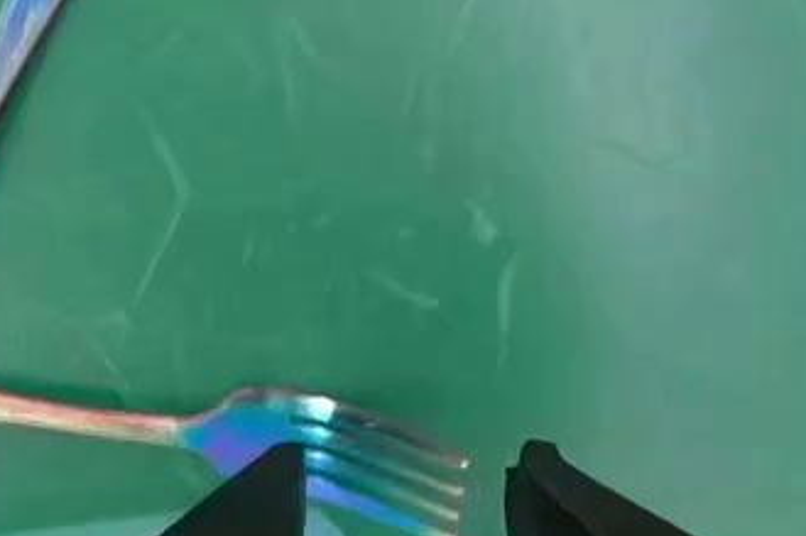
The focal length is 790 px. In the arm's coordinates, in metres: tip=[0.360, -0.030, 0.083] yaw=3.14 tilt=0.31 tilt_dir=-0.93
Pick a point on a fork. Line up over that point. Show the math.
Fork: pixel (378, 473)
Going straight down, the gripper lands at: (435, 384)
Error right in the image ~ -0.014 m
Error up in the image ~ -0.023 m
Image right, in the arm's axes = (cos(yaw), sin(yaw)) = (cos(3.14), sin(3.14)) = (-1.000, 0.002)
Image up, in the arm's axes = (-sin(yaw), cos(yaw)) = (-0.002, -1.000)
Move = error right * image right + error up * image up = -0.014 * (-1.000, 0.002) + (-0.023) * (-0.002, -1.000) = (0.014, 0.023) m
New position = tip + move = (0.360, -0.030) + (0.014, 0.023) = (0.374, -0.007) m
Length of the move = sqrt(0.014**2 + 0.023**2) = 0.027 m
Lined up to begin with (within 0.02 m)? 0.027 >= 0.02, so no
